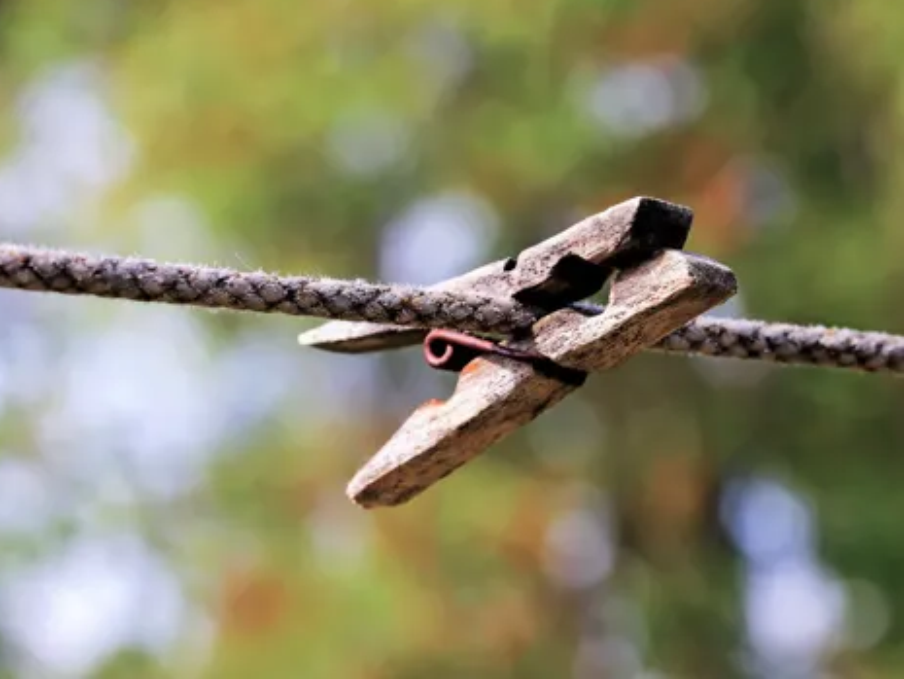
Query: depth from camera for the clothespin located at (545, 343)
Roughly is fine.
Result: 30 cm
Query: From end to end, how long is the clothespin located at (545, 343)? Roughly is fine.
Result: 7 cm
